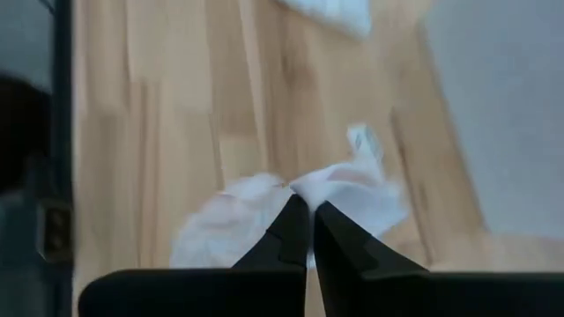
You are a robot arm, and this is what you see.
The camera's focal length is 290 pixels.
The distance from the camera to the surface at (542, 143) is 28 centimetres.
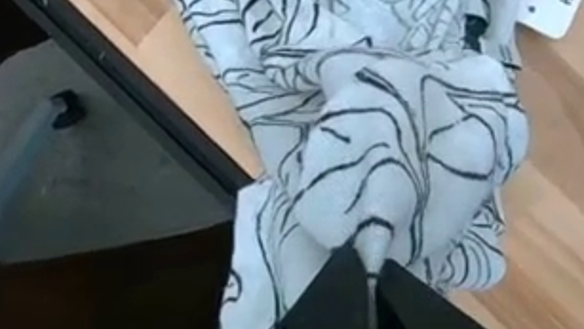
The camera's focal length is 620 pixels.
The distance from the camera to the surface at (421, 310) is 8 centimetres.
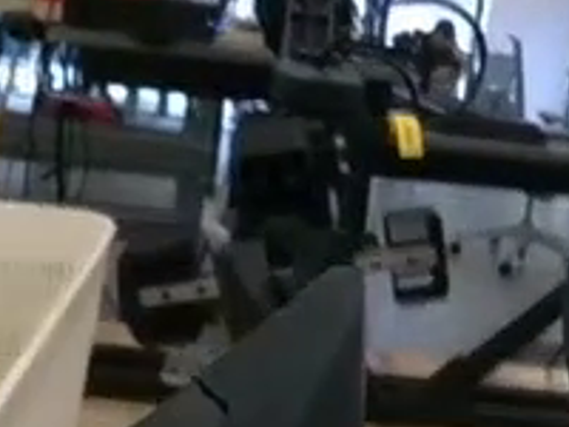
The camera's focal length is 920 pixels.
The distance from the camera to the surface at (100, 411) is 69 centimetres.
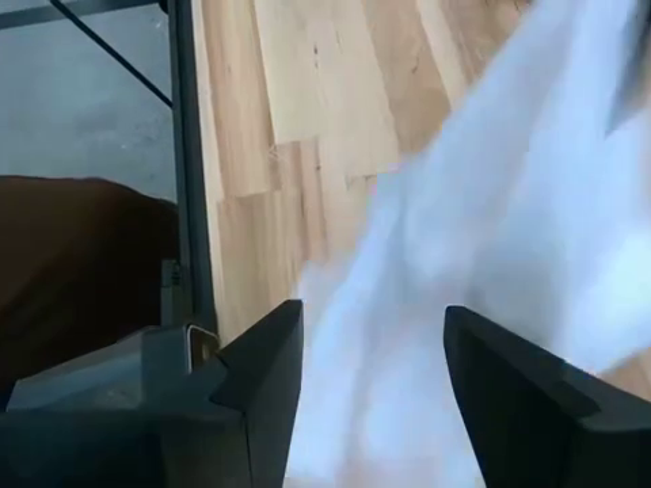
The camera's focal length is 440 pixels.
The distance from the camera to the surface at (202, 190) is 31 centimetres.
